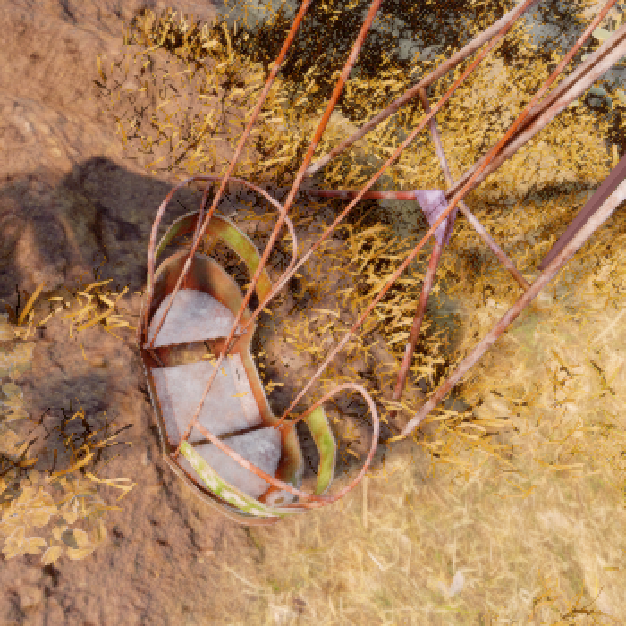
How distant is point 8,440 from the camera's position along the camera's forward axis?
424 cm

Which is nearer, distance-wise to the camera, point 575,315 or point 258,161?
point 258,161

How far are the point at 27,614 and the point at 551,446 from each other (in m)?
5.07

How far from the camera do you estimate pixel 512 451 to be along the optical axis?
5.95 metres

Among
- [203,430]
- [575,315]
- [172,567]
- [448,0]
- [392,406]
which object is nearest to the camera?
[203,430]

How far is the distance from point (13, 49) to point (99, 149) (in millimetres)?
1813

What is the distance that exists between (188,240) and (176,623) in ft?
10.5

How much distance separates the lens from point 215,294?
5194 millimetres

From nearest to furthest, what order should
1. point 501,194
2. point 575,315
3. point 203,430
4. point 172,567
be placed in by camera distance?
1. point 203,430
2. point 172,567
3. point 575,315
4. point 501,194

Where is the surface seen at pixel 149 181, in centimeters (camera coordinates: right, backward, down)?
(-171, -593, -140)

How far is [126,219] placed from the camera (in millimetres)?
5672

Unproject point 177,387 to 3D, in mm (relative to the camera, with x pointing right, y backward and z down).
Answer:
(-1083, -4859, 559)

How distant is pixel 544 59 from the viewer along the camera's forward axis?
1061 centimetres

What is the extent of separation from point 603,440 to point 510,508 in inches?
60.7

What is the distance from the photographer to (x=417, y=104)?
8782 millimetres

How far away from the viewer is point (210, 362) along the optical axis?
5085 mm

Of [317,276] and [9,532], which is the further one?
[317,276]

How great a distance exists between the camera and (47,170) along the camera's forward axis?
506cm

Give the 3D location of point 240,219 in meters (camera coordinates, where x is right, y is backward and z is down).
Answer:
(-0.75, -5.97, -1.01)

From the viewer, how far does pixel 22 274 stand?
4961mm

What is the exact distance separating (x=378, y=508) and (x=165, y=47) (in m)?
5.33

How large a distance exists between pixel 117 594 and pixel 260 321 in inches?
94.4

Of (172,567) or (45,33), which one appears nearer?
(172,567)
